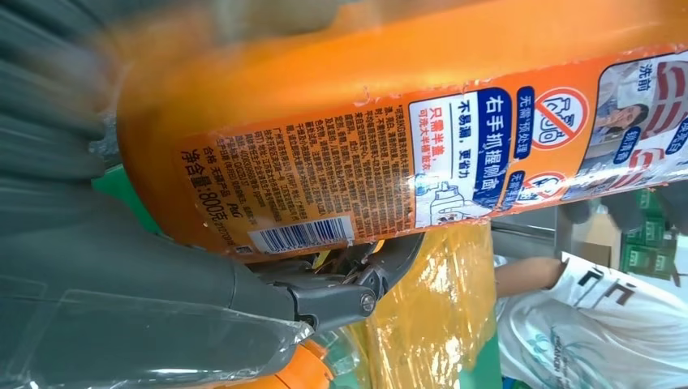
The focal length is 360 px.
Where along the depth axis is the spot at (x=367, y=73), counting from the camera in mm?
Close to 90 mm.
